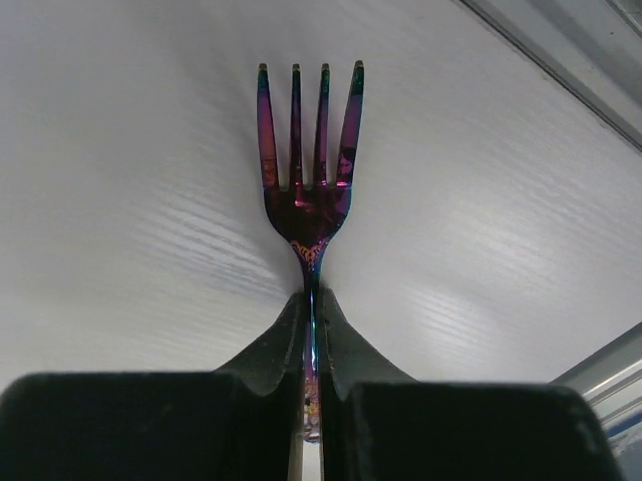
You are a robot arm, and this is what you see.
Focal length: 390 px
Using depth, how far is pixel (327, 247) from pixel (417, 41) in inches? Roughly is fine.

That's roughly 3 inches.

Identify the one closer to the camera: pixel (582, 206) or pixel (29, 111).

Pixel (29, 111) sits closer.

What's the depth of pixel (400, 329) in this frame in inches? Roughly is fine.

7 inches or so.

How far away does pixel (495, 247) sit from the point where this was shot in inches? Roughly is fine.

About 6 inches.

